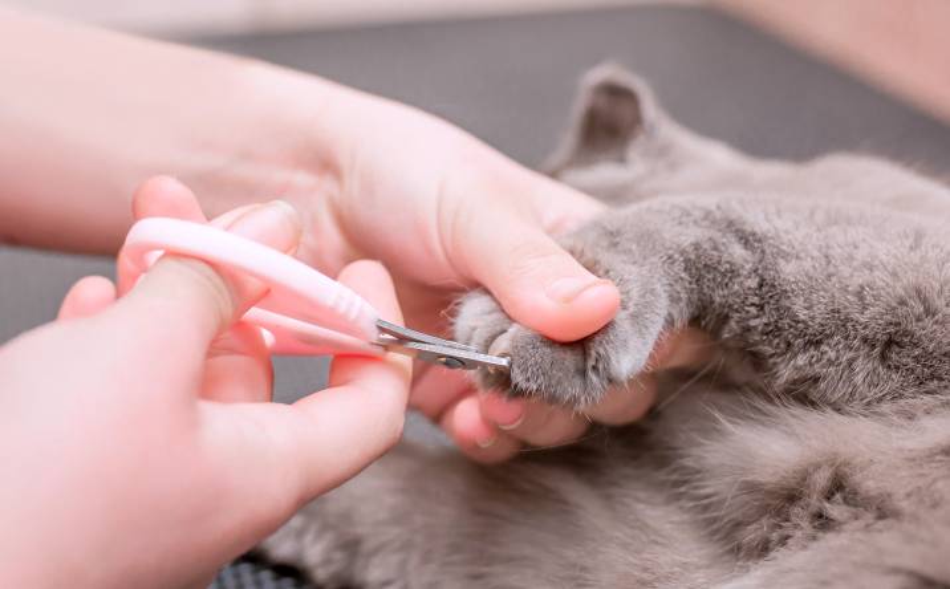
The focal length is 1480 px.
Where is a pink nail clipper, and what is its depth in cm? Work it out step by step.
Pixel: (299, 297)
Opposite edges: (132, 228), (506, 369)
Apparent span = sqrt((506 - 132)**2 + (369 - 228)**2) = 400 px
Physical span ~ 11.5 cm
Depth = focal length * physical span / apparent span = 1480 * 11.5 / 400 = 42.5 cm
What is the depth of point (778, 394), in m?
0.481
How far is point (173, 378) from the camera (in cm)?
36.9
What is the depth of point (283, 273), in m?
0.408
